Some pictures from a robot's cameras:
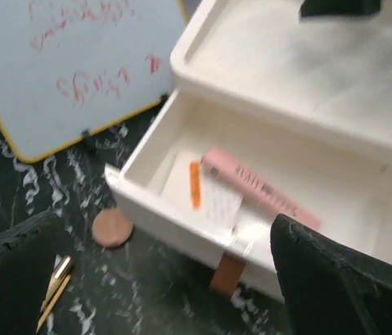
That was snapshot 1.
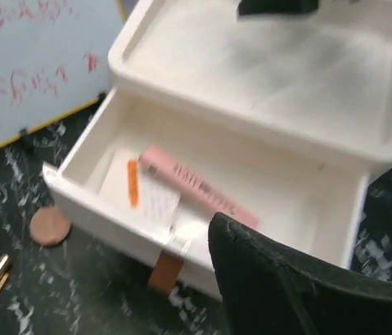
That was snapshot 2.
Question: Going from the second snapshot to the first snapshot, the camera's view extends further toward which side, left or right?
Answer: left

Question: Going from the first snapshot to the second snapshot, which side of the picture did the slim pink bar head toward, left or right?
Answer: left

